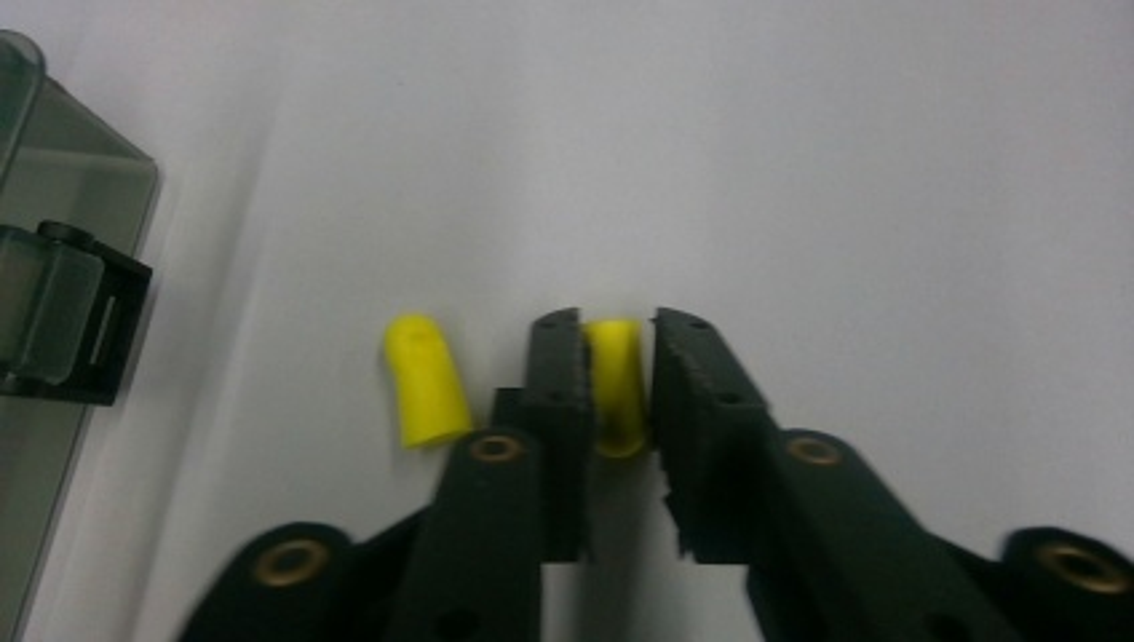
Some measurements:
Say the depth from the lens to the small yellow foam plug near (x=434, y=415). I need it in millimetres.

102 millimetres.

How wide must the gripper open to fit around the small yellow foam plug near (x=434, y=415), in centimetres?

1.1 centimetres.

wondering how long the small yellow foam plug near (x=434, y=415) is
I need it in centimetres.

2.5 centimetres.

